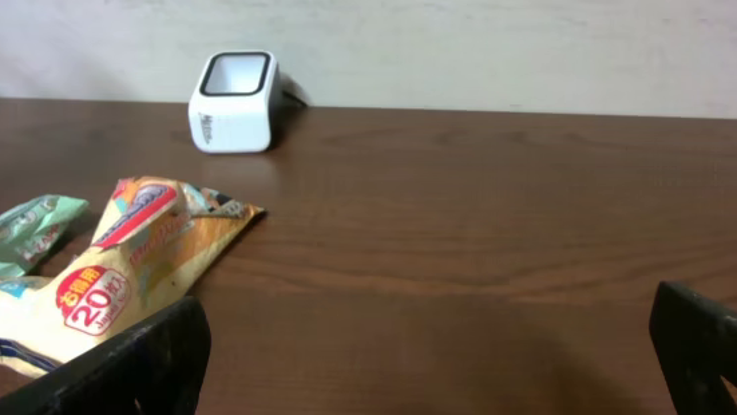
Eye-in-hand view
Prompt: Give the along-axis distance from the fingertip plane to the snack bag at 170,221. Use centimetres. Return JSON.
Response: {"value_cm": 19.3}

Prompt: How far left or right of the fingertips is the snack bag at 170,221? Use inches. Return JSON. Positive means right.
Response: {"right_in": -7.1}

